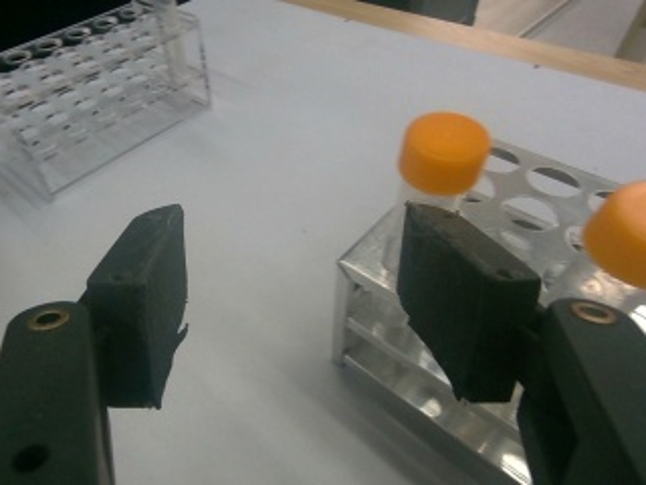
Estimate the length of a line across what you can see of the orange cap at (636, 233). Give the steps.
True span ≈ 2.1 cm
Edges: (636, 182), (636, 285)
Span in the image = 285 − 182 = 103 px
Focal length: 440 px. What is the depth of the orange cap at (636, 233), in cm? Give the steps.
Depth = focal length × true span ÷ span in the image = 440 × 2.1 ÷ 103 = 9.0 cm
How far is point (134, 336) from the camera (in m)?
0.075
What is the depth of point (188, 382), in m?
0.205
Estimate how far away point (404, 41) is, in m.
0.436
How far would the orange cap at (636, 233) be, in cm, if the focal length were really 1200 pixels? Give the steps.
Depth = focal length × true span ÷ span in the image = 1200 × 2.1 ÷ 103 = 24.5 cm
